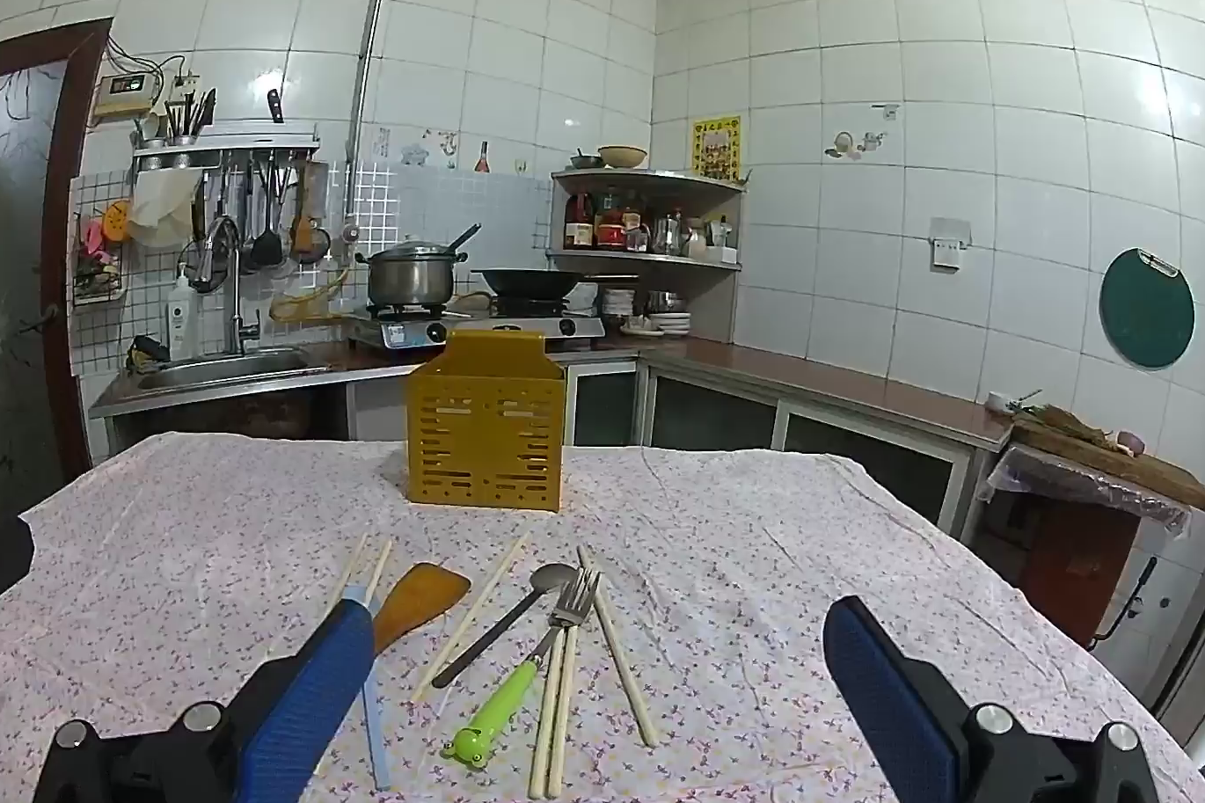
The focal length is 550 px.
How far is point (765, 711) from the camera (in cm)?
27.5
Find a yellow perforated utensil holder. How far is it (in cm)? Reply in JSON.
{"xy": [489, 402], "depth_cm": 49.3}
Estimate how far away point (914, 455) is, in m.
1.074
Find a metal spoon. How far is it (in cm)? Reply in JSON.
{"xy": [552, 576], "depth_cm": 40.4}
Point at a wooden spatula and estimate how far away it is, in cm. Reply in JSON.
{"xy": [426, 592], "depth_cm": 36.4}
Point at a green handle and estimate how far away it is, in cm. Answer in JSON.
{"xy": [470, 743], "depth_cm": 23.2}
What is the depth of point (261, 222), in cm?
125.6
